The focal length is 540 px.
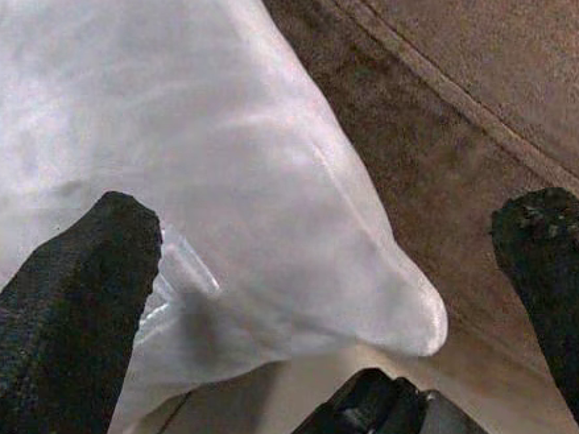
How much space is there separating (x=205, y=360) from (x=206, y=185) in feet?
0.198

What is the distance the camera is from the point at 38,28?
0.173 metres

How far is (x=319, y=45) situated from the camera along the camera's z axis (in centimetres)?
22.2

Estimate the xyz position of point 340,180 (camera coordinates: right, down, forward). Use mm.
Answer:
(14, -11, 147)

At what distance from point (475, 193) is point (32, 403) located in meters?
0.195

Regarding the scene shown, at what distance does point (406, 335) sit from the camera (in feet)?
0.508

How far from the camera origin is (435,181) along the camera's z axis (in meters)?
0.230

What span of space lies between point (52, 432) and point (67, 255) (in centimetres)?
2.4

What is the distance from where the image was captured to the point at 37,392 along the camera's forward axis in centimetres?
6.3

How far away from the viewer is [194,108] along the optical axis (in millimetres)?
151

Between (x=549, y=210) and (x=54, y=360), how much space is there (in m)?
0.080

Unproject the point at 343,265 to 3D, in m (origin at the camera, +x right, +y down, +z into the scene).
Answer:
(0.015, 0.013, 0.152)

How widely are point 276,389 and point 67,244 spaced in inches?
19.45

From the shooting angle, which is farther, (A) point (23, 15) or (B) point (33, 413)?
(A) point (23, 15)

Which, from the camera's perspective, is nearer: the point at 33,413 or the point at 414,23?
the point at 33,413

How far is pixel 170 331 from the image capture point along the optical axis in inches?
6.53

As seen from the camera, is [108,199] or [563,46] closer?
[108,199]

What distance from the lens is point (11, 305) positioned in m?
0.068

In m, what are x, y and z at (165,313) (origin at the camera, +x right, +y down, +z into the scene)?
(-0.037, 0.028, 0.162)

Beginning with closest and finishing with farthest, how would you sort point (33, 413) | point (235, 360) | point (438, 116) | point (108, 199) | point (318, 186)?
point (33, 413)
point (108, 199)
point (318, 186)
point (235, 360)
point (438, 116)

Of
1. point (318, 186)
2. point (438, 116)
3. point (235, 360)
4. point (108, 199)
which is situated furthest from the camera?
point (438, 116)

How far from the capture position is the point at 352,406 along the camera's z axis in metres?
0.175
